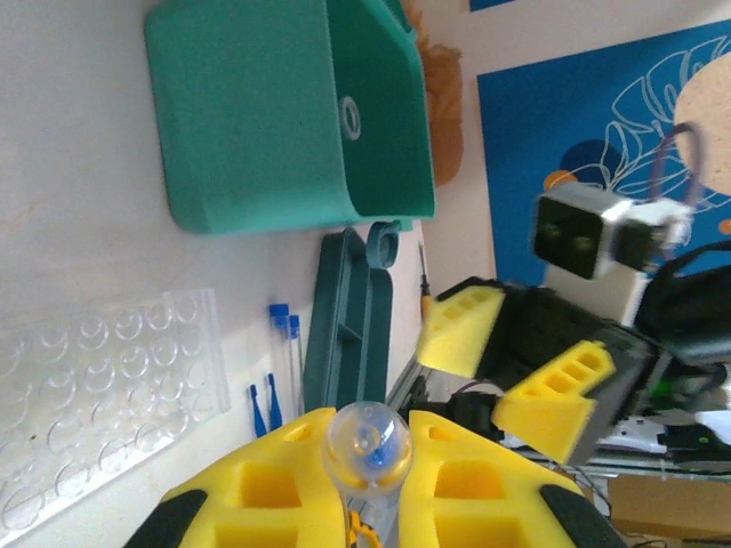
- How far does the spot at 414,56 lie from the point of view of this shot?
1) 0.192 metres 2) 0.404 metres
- 2
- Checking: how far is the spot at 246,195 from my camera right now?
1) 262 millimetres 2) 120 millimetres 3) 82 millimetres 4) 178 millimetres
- 1
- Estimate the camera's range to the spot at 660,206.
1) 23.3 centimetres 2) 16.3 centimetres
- 1
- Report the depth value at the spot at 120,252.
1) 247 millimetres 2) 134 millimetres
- 1
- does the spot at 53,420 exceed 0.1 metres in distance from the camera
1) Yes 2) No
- 1
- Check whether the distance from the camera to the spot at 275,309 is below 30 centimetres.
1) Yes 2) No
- 2
